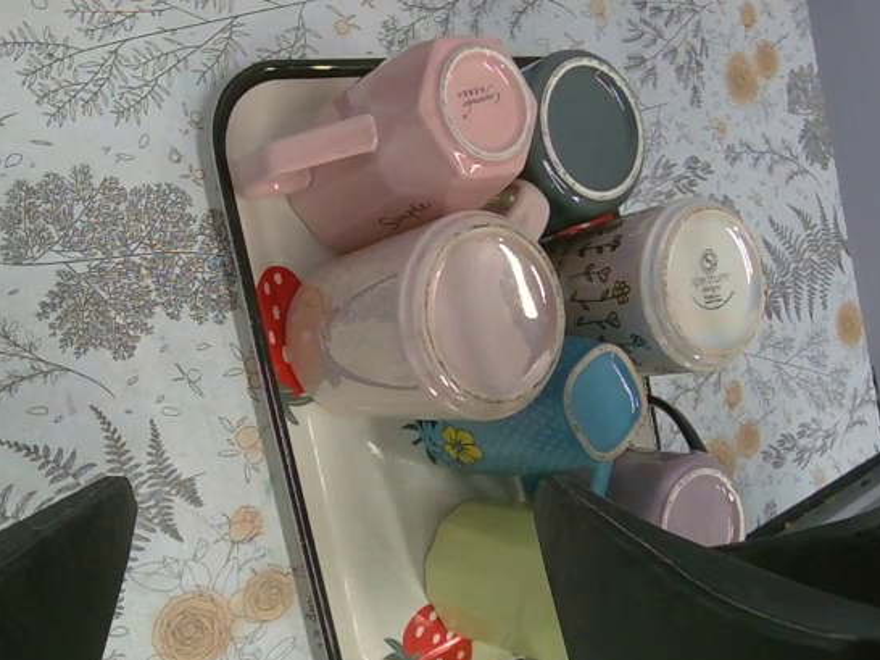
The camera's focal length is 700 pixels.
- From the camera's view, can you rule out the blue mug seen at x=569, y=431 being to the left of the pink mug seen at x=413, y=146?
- yes
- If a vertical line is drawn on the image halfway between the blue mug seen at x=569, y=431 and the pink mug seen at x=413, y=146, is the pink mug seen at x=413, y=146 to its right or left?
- left
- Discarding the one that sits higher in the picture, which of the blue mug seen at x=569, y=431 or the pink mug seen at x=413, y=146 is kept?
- the blue mug
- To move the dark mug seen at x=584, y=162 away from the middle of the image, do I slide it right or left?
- right
